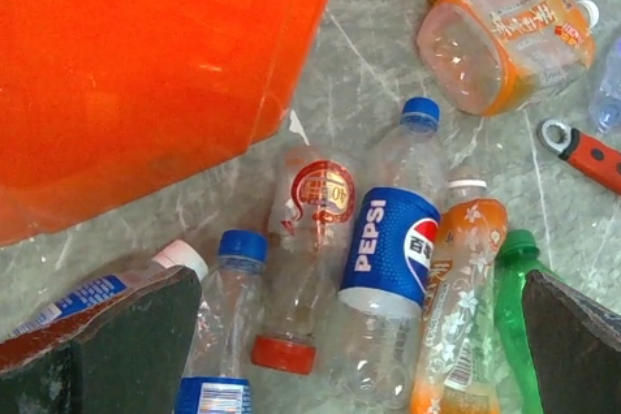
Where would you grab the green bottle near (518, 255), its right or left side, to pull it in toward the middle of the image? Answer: left
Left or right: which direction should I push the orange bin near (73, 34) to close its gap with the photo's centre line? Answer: right
